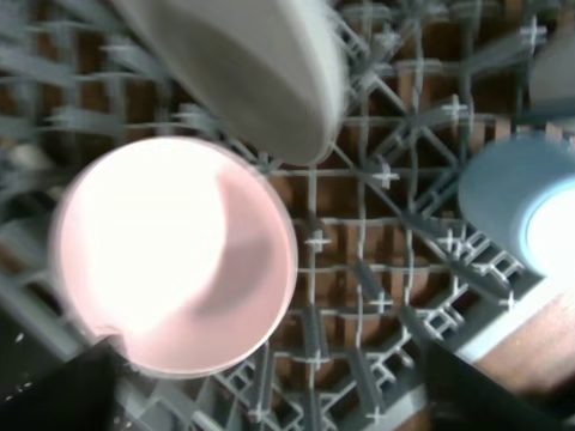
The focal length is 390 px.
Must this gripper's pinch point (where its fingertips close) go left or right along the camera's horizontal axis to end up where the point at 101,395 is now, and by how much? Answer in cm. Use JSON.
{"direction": "left", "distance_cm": 3.3}

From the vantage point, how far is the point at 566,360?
339mm

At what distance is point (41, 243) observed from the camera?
0.278 meters

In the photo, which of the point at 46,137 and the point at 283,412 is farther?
the point at 283,412

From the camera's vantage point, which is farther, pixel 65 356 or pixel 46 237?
pixel 46 237

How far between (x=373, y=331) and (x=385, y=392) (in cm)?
4.9

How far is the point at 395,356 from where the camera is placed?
12.75 inches

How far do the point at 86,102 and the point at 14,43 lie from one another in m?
0.071

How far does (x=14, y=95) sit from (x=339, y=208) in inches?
10.88

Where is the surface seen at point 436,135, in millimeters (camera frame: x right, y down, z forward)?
(113, -61, 302)

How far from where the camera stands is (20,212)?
28.6 centimetres

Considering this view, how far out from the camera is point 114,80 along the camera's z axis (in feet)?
0.956

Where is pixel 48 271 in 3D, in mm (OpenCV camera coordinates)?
(-170, 40, 265)

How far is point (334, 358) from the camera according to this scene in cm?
33.1

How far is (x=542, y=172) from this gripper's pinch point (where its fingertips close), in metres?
0.188

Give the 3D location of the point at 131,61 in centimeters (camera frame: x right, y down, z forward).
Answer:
(-12.1, -11.9, 29.3)

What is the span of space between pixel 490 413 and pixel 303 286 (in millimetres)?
262

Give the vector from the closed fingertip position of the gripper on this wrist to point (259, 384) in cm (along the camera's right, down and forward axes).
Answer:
(-1.8, 10.7, 23.0)

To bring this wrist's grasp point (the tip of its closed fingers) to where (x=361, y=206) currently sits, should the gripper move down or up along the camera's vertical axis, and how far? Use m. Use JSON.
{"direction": "up", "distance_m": 0.042}

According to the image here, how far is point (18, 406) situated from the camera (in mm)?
58

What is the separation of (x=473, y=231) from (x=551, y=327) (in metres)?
0.116

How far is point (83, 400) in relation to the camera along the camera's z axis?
0.071 metres

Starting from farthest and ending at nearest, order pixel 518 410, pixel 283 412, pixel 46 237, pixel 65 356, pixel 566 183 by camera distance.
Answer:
pixel 283 412
pixel 46 237
pixel 65 356
pixel 566 183
pixel 518 410

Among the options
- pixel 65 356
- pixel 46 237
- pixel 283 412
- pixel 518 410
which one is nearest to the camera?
pixel 518 410

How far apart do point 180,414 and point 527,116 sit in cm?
32.4

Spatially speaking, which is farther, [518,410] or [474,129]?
[474,129]

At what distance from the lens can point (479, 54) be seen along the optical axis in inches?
11.28
